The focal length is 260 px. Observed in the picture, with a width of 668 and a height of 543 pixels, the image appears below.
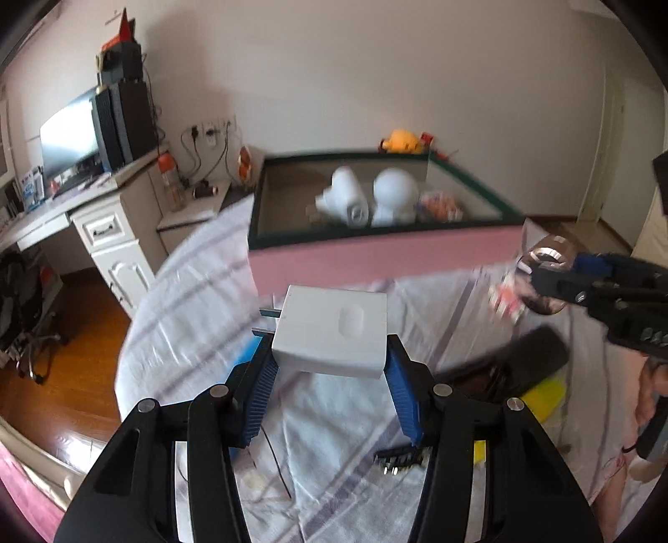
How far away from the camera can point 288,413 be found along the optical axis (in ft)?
0.453

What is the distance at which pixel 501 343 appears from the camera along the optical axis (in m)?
0.167

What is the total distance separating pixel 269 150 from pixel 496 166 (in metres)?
1.511

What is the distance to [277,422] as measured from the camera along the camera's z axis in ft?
0.438

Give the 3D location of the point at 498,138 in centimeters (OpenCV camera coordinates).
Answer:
(115.5, -91.9, 127.3)

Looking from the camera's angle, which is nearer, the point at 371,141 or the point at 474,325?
the point at 474,325

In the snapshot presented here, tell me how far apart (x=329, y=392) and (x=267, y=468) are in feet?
0.203

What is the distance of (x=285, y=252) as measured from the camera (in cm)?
19.1

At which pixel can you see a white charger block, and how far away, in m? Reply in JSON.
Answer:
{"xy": [332, 330], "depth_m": 0.114}

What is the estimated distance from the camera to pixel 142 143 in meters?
0.790

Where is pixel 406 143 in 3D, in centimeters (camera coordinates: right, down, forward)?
(37.0, -62.0, 106.7)

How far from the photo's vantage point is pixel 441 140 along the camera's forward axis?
1.264 m

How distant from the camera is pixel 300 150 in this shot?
3.922ft

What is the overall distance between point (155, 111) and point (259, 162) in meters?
0.647

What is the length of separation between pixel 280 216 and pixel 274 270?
0.404ft

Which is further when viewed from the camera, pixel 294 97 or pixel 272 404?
pixel 294 97

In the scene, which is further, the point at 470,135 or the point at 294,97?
the point at 470,135

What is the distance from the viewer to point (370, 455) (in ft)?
0.381
